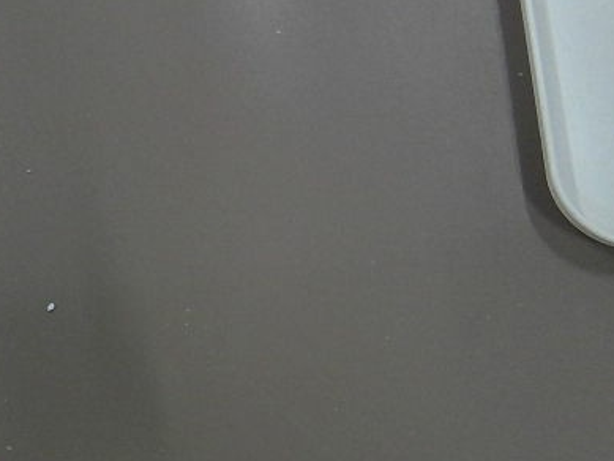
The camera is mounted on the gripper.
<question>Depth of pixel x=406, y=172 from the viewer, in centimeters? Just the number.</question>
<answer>32</answer>
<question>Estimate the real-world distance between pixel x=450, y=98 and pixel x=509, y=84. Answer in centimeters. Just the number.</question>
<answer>3</answer>
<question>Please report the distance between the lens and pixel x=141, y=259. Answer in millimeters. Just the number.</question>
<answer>304</answer>
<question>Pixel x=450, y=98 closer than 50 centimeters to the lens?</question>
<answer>yes</answer>
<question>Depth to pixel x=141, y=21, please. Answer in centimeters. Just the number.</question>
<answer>34</answer>
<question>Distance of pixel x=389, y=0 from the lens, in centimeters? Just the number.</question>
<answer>35</answer>
